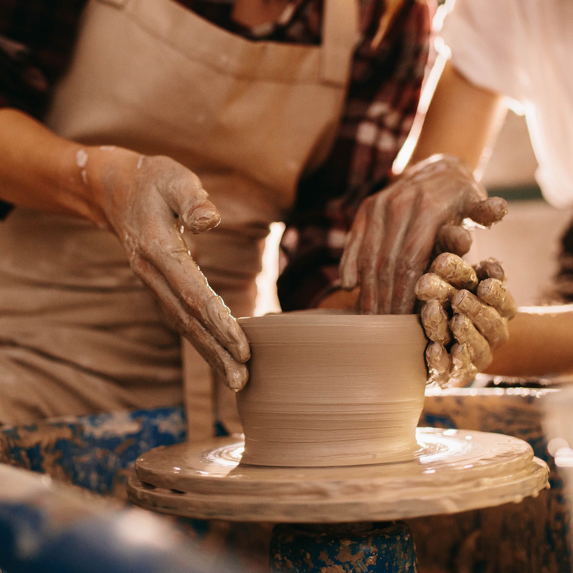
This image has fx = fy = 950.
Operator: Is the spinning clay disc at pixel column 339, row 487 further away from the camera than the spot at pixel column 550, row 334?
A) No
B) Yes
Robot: A) No
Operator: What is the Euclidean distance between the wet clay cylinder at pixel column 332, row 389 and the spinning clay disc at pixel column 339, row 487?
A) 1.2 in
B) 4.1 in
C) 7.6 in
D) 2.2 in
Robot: B) 4.1 in
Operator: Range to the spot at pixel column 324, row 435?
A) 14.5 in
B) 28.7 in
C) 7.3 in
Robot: B) 28.7 in
